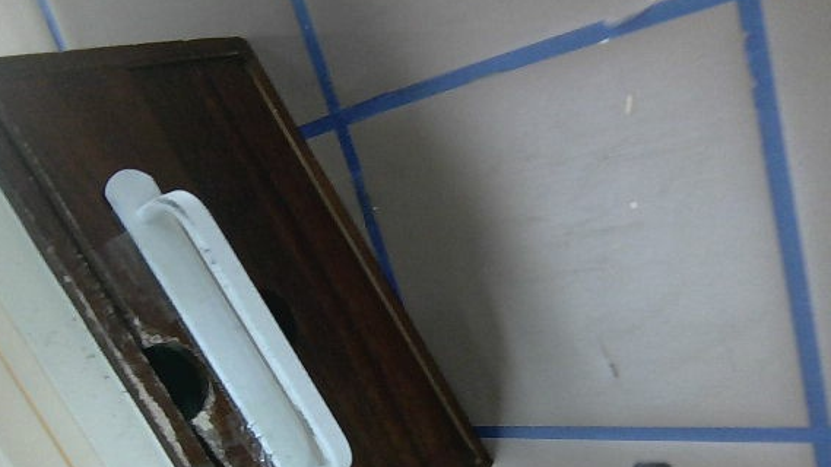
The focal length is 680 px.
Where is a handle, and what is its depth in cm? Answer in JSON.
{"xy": [190, 257], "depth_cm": 33.0}
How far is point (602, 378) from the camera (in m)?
0.423
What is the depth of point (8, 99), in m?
0.307
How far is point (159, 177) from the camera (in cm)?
35.3
